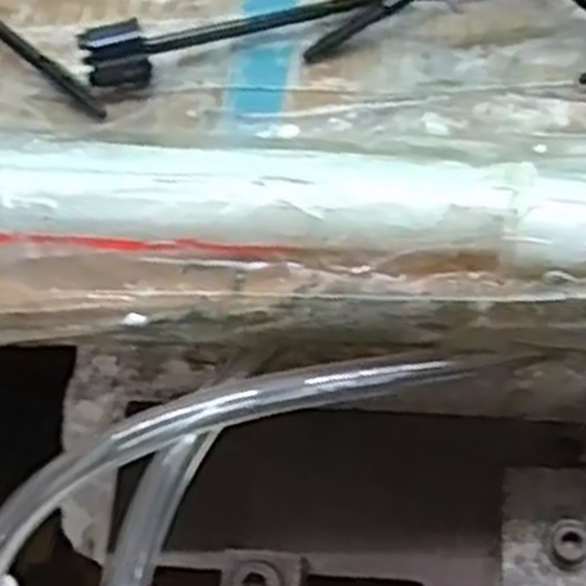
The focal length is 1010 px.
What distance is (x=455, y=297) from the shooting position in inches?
8.19

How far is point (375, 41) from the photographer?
26.3 cm

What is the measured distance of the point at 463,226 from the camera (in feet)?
0.667

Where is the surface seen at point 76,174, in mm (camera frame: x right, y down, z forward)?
(-46, -25, 220)

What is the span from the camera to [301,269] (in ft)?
0.695

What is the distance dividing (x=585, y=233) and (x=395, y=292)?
41 mm

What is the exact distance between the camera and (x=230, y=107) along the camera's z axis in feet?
0.825

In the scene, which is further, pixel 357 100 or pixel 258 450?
pixel 258 450

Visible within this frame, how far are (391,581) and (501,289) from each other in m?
0.101

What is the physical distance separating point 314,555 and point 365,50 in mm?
135

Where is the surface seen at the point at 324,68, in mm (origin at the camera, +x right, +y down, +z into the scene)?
(8, -57, 259)

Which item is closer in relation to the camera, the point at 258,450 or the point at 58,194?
the point at 58,194

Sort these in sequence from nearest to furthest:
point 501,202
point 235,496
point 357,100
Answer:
point 501,202 < point 357,100 < point 235,496

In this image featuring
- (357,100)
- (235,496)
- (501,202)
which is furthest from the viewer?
(235,496)

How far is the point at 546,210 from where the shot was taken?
0.202m

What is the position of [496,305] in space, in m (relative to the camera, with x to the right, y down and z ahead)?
(0.042, 0.003, 0.208)

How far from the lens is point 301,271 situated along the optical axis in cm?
21.2

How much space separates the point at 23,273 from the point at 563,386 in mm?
159

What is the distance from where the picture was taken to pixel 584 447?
10.59 inches

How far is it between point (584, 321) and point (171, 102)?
116 mm

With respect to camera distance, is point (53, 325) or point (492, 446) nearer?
point (53, 325)

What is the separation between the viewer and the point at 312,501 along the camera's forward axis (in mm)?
279
